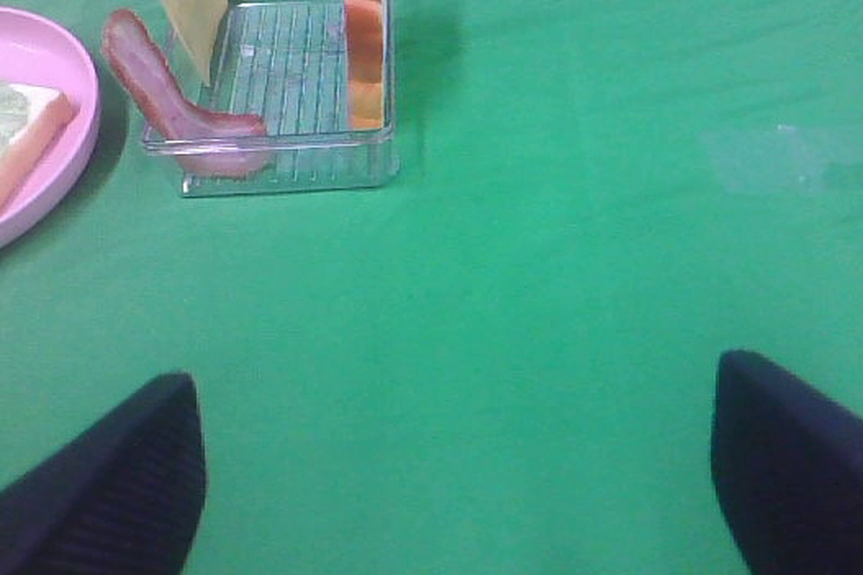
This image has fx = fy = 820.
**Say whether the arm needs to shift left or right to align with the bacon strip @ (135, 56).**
Left, judging by the image.

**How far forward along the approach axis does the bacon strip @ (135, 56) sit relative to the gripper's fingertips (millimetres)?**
About 327 millimetres.

